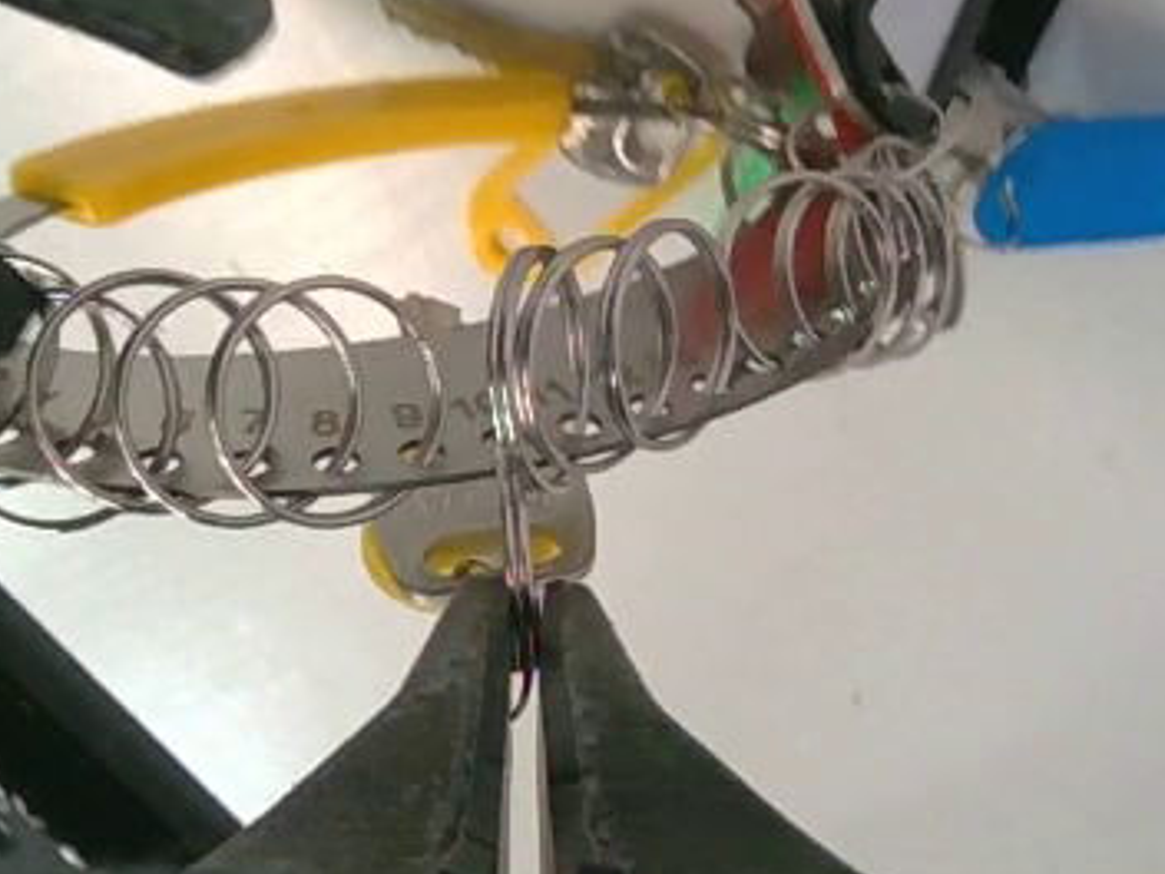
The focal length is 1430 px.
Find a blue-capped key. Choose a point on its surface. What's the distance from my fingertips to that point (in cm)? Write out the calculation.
Where the fingertips would meet: pixel (524, 605), depth ≈ 14.9 cm
Blue-capped key: pixel (1120, 177), depth ≈ 21.5 cm
Ahead = object depth − fingertip depth = 21.5 − 14.9 = 6.6 cm
Right of the fingertips ≈ 8.9 cm
Down from the fingertips ≈ -5.7 cm
Distance = √(ahead² + right² + down²) = √(6.6² + 8.9² + (-5.7)²) = 12.5 cm
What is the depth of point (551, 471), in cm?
14.2
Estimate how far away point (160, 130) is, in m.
0.213
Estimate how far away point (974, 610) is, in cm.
27.2
